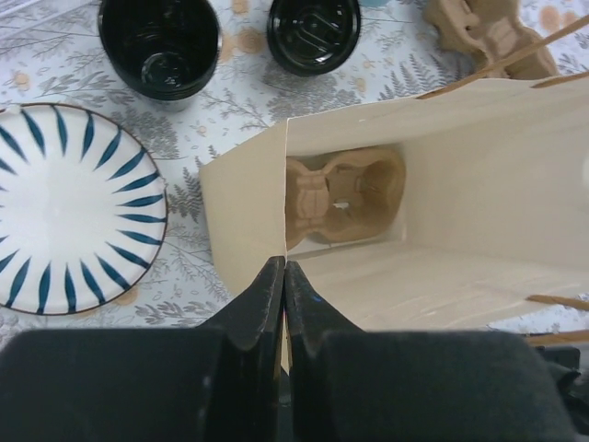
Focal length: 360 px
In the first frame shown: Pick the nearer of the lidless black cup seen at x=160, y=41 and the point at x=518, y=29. The lidless black cup seen at x=160, y=41.
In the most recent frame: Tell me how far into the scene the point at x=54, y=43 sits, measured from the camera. Roughly 13.9in.
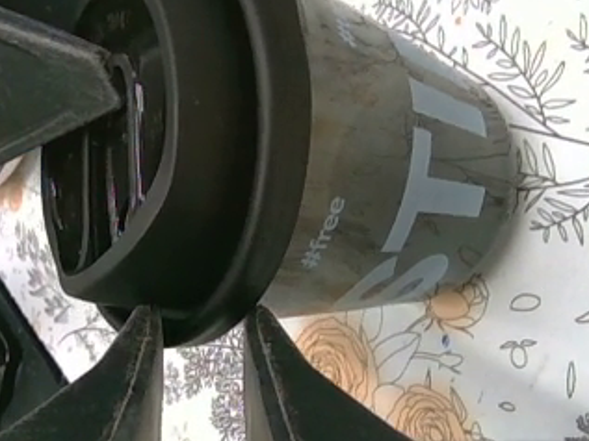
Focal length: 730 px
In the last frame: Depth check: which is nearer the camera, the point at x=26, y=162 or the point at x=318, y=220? The point at x=318, y=220.
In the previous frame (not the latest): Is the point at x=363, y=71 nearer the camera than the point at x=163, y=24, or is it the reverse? The point at x=163, y=24.
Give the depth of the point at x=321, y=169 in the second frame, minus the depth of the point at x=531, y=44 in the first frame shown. -12.3in.
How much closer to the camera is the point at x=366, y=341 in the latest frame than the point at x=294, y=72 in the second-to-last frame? 5.2in.
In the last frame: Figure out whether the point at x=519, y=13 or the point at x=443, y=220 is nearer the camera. The point at x=443, y=220.
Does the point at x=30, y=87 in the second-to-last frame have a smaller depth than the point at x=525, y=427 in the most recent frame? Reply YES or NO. NO.
